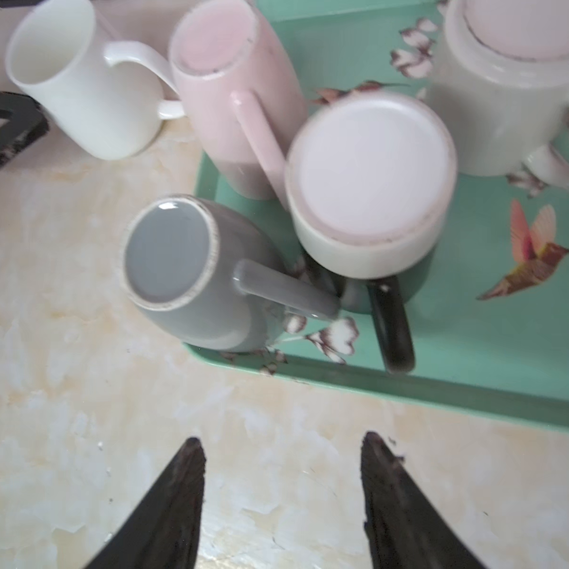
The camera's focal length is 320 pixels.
In a horizontally flipped copy of this photo, is the white mug @ (x=522, y=60) to the right or left of the pink handle @ (x=244, y=101)?
Answer:
left
Moving leftward in the image from the pink handle @ (x=244, y=101), is the gripper heading toward or away from the white mug @ (x=522, y=60)?
Answer:
away from
